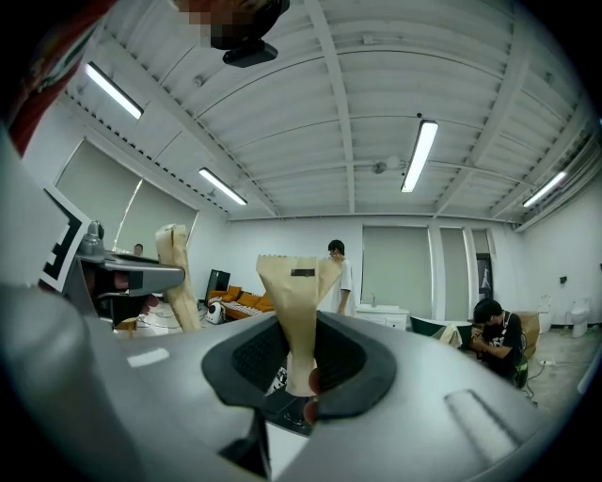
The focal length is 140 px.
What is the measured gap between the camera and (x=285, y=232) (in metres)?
3.50

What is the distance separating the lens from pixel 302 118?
1.35 m

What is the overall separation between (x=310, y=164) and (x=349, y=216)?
156.3cm

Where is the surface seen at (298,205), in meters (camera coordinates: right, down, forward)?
(-0.063, -0.850, 3.327)

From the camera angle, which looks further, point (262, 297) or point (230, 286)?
point (230, 286)

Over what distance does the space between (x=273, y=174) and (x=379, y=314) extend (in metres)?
2.94

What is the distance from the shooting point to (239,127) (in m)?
1.50

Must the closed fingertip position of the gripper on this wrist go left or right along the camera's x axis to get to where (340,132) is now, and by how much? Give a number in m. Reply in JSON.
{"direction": "right", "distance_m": 0.495}

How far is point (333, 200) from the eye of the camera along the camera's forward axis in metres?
2.95

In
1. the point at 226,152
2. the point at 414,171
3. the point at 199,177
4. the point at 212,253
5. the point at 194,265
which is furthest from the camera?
the point at 212,253

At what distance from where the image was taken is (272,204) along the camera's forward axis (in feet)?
10.86

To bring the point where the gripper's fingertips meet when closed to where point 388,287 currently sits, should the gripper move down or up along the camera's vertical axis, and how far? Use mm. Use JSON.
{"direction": "down", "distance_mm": 883}

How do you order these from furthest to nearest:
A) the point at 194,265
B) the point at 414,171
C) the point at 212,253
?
1. the point at 212,253
2. the point at 194,265
3. the point at 414,171

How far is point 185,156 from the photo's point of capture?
1.94 m

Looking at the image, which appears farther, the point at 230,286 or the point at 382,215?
the point at 230,286

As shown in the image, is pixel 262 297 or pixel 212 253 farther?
pixel 212 253

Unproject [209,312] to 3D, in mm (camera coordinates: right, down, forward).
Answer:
(-1785, 1372, 2320)

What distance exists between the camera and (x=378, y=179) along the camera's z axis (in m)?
2.10

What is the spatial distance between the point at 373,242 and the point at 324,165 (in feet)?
6.33

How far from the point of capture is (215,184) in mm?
2207

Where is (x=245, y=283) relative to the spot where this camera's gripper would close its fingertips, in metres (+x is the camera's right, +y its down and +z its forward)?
(-1.402, 1.029, 3.314)

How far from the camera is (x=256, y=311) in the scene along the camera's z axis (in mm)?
2615

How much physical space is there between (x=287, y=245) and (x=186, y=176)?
282.3 cm

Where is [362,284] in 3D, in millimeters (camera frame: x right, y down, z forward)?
(1254, 887, 2717)

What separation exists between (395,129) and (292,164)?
5.031 ft

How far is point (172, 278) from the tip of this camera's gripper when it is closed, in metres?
0.15

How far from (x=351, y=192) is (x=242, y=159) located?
1921 mm
